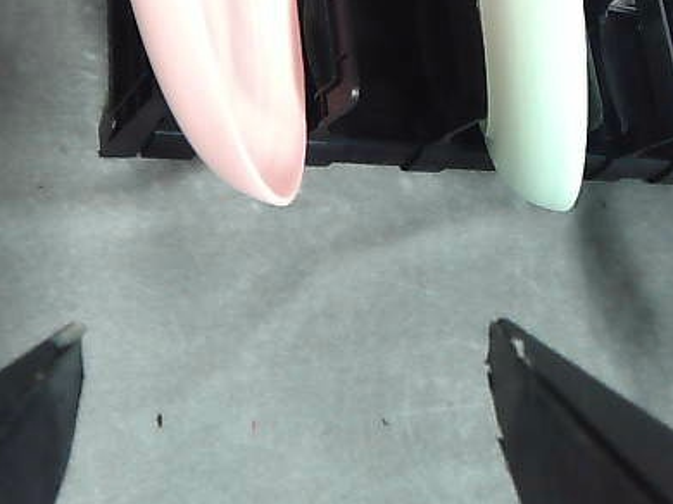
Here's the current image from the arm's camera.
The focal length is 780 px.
would 20 cm of forward travel leave the gripper short of the rack located at (447, 73)
(Y/N) Y
How far across, left or right, is the rack located at (447, 73) from the jaws in centimetres? A rough figure will do. Reply in plain English. 8 cm right, approximately.
